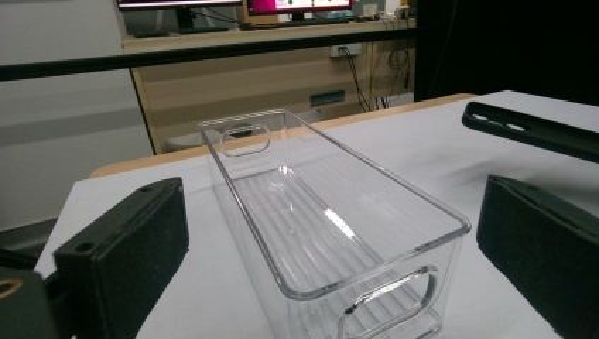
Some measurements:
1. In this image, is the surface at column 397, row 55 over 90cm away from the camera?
yes
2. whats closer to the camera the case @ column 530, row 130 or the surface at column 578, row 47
case @ column 530, row 130
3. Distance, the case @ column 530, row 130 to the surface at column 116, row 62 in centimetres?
106.6
